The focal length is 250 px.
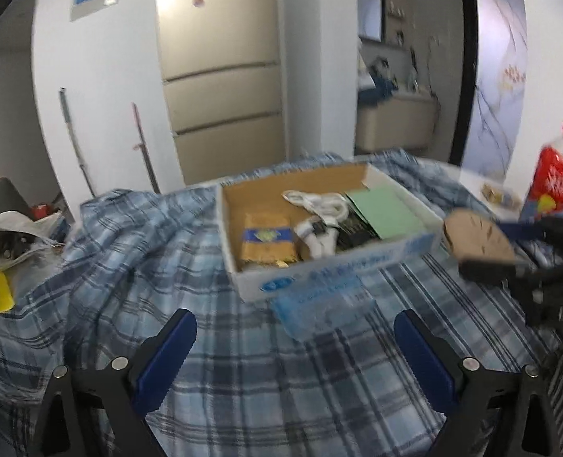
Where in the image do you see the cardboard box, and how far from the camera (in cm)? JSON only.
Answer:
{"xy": [255, 285], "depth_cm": 20.7}

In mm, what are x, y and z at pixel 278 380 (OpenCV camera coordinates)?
(-4, 113, 161)

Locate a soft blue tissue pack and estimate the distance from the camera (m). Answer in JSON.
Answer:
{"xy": [324, 307], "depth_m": 0.185}

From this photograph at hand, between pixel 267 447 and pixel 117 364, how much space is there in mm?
123

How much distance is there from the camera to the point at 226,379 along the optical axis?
16.2 cm

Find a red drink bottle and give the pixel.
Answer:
(554, 181)

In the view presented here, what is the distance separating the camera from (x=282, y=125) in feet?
3.695

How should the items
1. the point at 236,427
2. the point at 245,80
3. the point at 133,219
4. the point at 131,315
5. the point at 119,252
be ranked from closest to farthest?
the point at 236,427
the point at 131,315
the point at 119,252
the point at 133,219
the point at 245,80

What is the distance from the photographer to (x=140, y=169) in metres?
1.395

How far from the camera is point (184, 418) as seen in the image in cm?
13.3

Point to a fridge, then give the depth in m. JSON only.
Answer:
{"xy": [223, 89], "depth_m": 0.929}

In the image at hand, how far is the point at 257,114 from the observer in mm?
1051

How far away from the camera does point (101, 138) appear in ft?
3.832

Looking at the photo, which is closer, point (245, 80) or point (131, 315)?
point (131, 315)

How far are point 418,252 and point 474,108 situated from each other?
1957 millimetres

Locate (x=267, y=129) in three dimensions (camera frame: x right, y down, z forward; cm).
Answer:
(-7.0, -46.7, 110.9)

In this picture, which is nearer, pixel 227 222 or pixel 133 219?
pixel 227 222

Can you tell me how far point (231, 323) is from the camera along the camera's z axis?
0.208 meters

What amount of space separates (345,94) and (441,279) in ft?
4.249

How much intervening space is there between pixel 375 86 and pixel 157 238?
57.03 inches

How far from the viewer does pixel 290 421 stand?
133 mm
